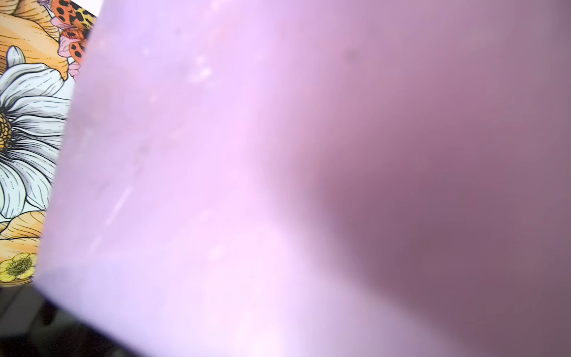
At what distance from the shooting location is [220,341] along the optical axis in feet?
0.218

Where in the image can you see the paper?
[278, 185]

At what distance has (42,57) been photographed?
431mm

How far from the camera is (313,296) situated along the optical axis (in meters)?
0.070

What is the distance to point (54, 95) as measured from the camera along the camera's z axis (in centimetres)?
45.2

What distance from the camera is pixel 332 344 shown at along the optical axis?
6.2cm

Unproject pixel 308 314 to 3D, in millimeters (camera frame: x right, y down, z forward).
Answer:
(10, 40, 69)

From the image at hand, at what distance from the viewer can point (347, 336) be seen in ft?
0.211

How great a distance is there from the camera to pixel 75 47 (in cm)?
46.6

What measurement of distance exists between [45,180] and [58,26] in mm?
321

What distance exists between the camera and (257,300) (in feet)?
0.234

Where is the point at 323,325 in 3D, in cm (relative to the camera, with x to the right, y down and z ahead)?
(1.5, 4.5, 7.0)
